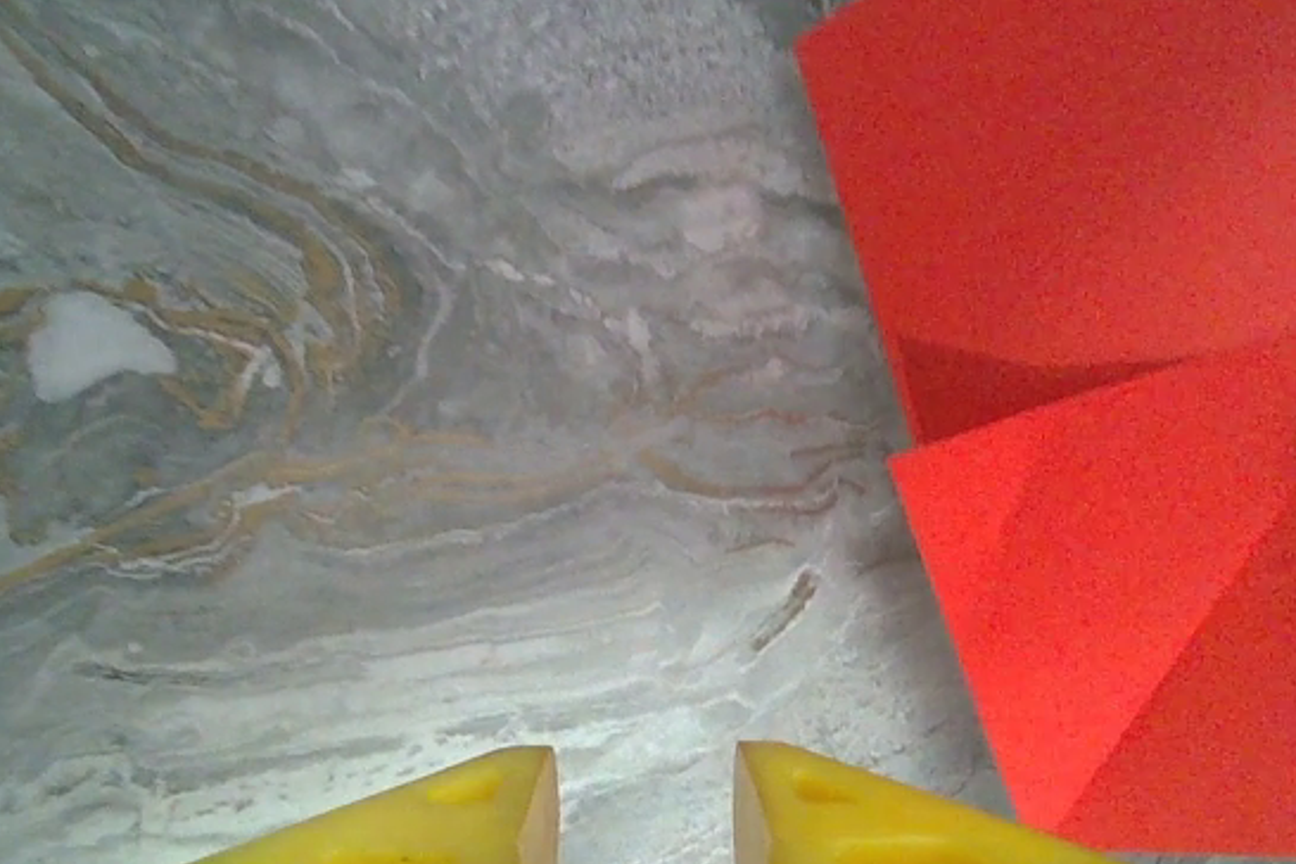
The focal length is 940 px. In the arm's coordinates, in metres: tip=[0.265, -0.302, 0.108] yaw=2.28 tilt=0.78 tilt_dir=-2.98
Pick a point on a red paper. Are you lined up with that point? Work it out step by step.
Red paper: at (1100, 117)
Going straight down, the gripper lands at: (418, 720)
Gap right in the picture ≈ 0.117 m
Gap up in the picture ≈ 0.117 m
Picture right, in the arm's axes = (cos(yaw), sin(yaw)) = (cos(2.28), sin(2.28)) = (-0.651, 0.759)
Picture up, in the arm's axes = (-sin(yaw), cos(yaw)) = (-0.759, -0.651)
Move = gap right · picture right + gap up · picture up = 0.117 · (-0.651, 0.759) + 0.117 · (-0.759, -0.651) = (-0.165, 0.013) m
New position = tip + move = (0.265, -0.302) + (-0.165, 0.013) = (0.100, -0.289) m
Distance to move = √((-0.165)² + 0.013²) = 0.166 m
Lined up (within 0.02 m)? 0.166 ≥ 0.02, so no
